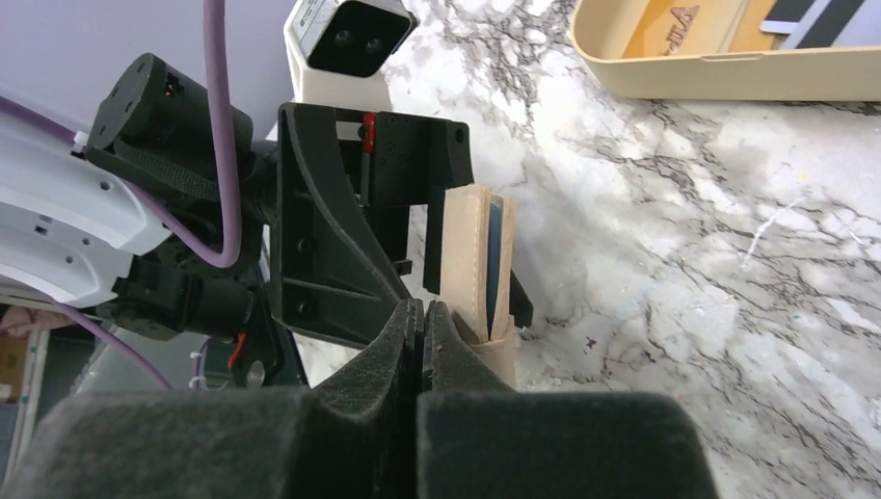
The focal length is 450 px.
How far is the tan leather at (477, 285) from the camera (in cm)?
15.7
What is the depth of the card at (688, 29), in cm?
25.1
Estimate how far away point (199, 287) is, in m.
0.433
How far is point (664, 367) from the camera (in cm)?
21.7
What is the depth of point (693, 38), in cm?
24.7
